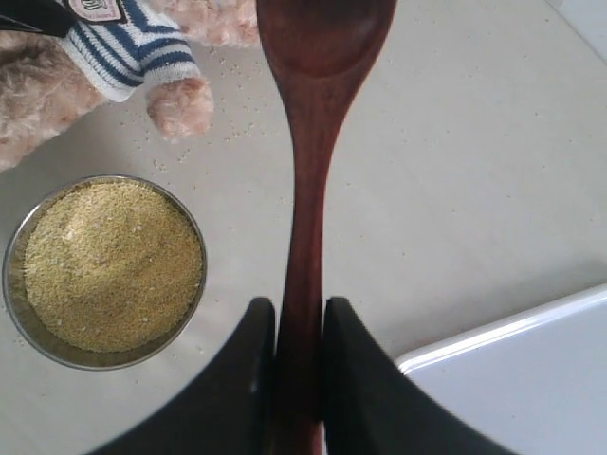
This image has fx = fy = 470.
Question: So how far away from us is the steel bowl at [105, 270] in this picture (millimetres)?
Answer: 351mm.

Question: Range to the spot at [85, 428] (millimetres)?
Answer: 375mm.

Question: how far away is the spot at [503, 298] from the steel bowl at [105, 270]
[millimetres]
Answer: 337mm.

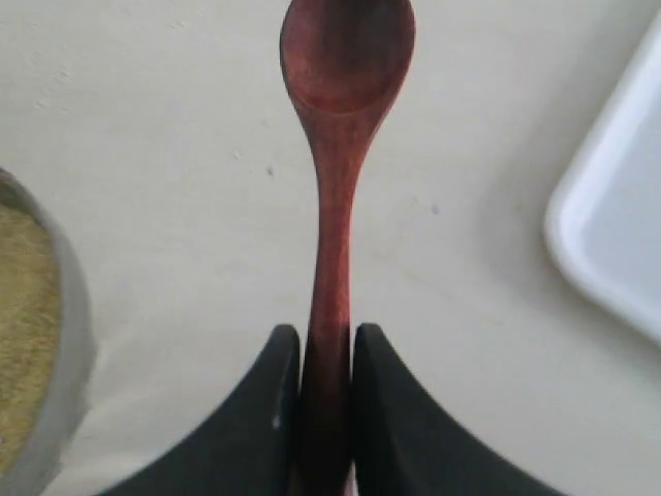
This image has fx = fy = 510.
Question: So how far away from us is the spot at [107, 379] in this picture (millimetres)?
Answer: 194mm.

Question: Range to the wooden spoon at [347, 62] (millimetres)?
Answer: 124mm.

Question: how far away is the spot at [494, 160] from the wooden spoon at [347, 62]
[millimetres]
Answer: 136mm.

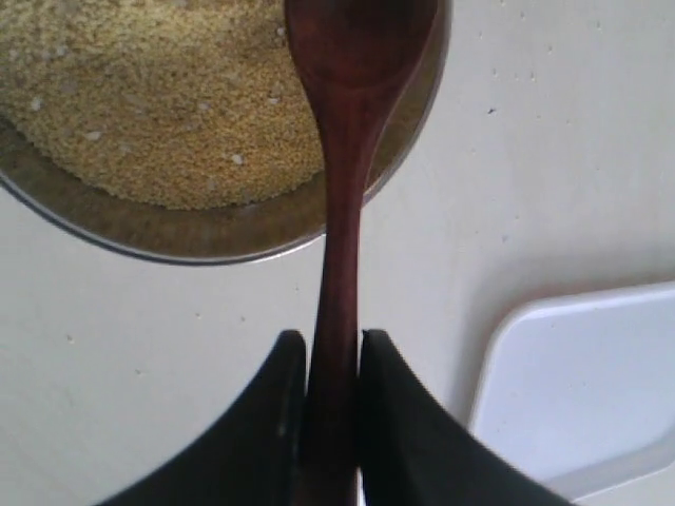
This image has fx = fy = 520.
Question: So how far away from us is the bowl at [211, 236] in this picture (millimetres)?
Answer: 168mm.

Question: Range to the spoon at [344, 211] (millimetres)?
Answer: 110mm.

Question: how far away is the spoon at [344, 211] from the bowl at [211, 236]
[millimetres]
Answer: 72mm.

